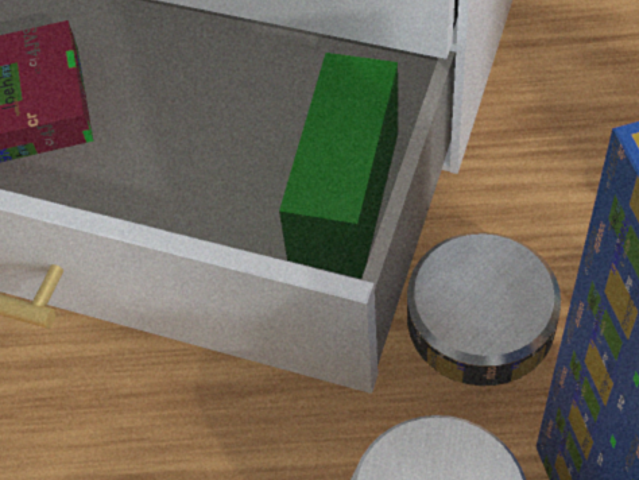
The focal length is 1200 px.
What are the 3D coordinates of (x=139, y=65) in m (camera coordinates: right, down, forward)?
(-0.122, -0.118, 0.805)

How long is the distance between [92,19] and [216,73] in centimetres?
10.4

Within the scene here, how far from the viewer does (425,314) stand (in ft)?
2.174

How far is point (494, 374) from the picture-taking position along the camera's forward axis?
65.8 cm

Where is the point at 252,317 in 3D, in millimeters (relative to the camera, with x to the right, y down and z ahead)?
(-35, 41, 636)

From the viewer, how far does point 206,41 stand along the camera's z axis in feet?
2.665

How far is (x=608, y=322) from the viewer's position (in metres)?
0.472

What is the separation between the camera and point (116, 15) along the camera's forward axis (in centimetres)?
83.0

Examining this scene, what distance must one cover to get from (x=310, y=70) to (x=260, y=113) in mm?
47

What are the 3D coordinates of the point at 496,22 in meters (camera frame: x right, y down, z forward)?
(0.113, -0.139, 0.764)

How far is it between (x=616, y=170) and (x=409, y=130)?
35.2 centimetres

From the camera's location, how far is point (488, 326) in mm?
656

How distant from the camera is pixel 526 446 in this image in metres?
0.656

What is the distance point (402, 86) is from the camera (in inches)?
30.75

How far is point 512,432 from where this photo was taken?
0.661 m
